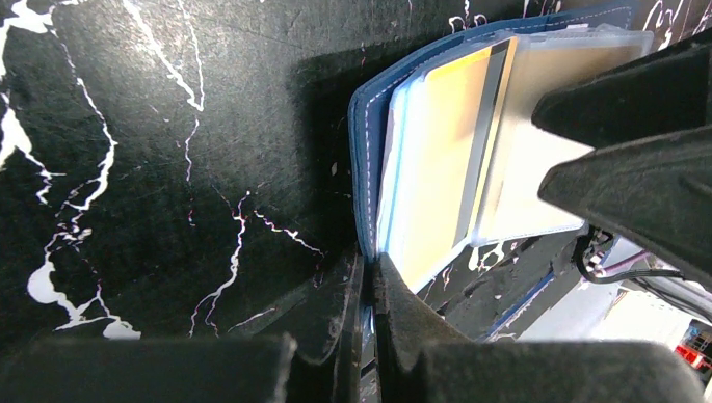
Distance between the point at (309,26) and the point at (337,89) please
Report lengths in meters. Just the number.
0.019
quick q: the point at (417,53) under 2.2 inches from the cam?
no
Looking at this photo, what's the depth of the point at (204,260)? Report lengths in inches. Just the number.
4.6
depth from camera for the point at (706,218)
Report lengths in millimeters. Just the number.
119
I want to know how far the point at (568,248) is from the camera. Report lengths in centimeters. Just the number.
37.3
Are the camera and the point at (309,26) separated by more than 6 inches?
no
